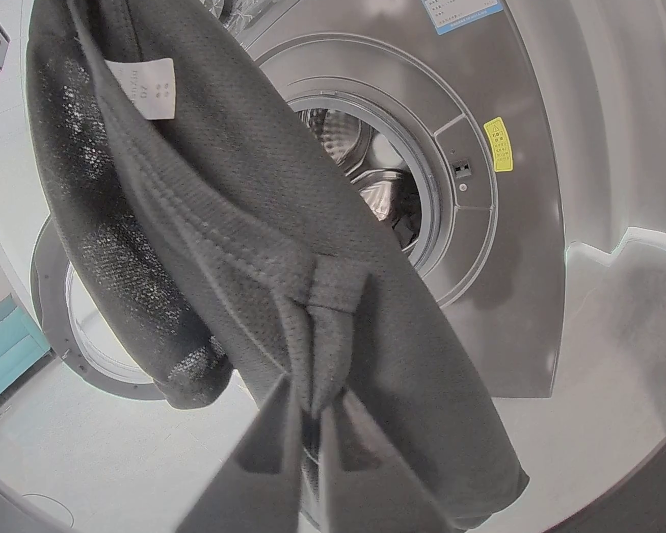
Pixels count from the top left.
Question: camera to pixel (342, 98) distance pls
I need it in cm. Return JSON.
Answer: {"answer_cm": 27.1}

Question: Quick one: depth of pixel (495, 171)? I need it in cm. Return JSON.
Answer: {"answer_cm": 24.0}

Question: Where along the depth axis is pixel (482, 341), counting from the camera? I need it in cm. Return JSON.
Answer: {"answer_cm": 38.5}

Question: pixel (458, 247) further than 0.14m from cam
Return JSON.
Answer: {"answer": true}

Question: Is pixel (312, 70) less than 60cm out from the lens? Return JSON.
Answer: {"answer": true}

